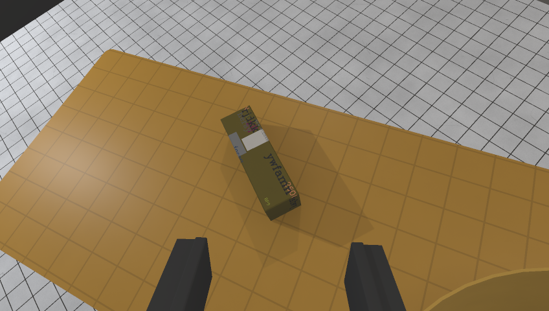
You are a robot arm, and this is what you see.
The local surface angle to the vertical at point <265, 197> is 90 degrees.
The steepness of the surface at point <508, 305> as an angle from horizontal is 70 degrees.
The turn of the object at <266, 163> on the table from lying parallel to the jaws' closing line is 62 degrees.
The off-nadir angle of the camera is 26 degrees.
